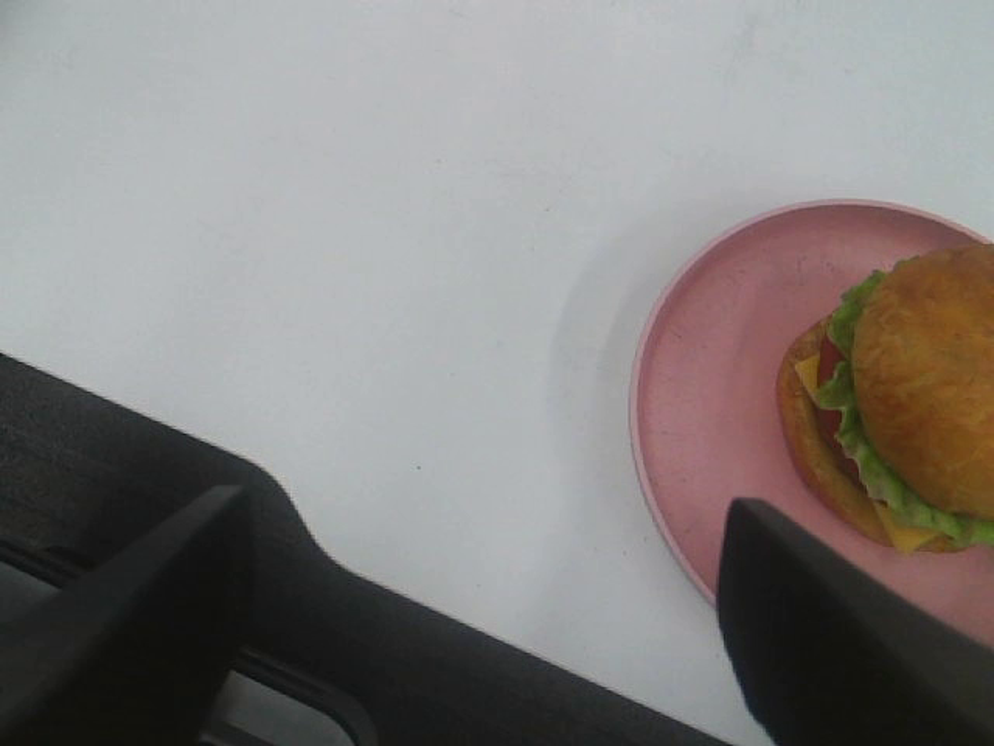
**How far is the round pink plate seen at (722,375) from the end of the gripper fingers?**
Distance is 24.1 cm.

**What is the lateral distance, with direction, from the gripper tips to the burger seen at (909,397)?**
Roughly 14.0 cm to the right for the burger seen at (909,397).

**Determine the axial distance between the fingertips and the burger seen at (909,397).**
About 13.4 cm along the axis.

